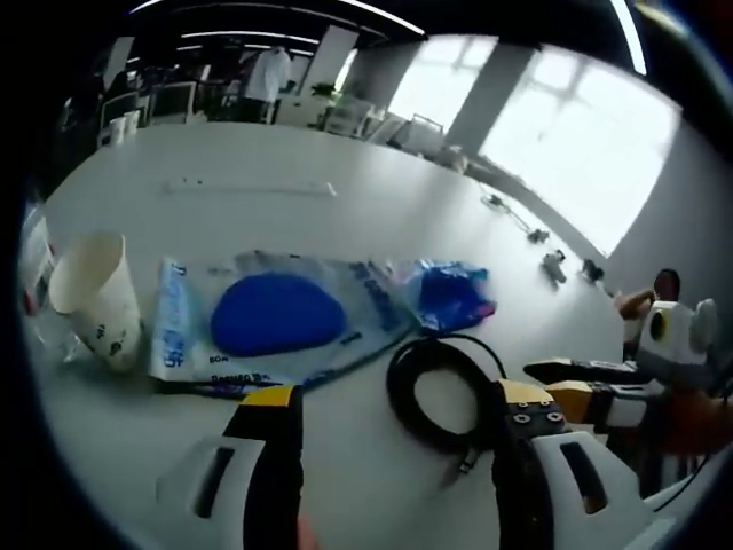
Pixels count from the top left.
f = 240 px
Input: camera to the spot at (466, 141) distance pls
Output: Around 2.427 m.
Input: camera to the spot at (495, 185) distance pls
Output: Around 2.129 m.
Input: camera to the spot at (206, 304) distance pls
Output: Around 0.150 m.
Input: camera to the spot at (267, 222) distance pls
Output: Around 0.268 m.
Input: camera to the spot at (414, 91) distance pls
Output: Around 3.039 m.
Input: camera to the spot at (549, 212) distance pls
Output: Around 1.768 m.
